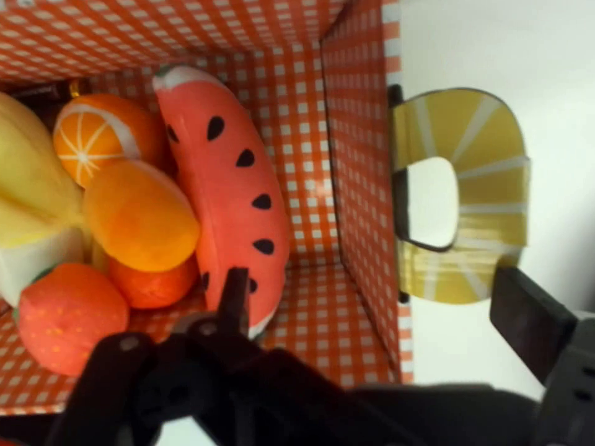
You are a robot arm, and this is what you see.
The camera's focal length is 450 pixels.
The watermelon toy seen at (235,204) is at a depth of 20.6 cm.
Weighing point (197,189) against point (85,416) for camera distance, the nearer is point (85,416).
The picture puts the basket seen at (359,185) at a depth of 19.6 cm.
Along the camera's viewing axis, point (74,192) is 23.1 cm out.
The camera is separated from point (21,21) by 15.4 cm.
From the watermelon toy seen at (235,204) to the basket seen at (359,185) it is 5.6 cm.
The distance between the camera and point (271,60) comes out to 24.5 cm.
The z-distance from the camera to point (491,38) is 23.8 cm.
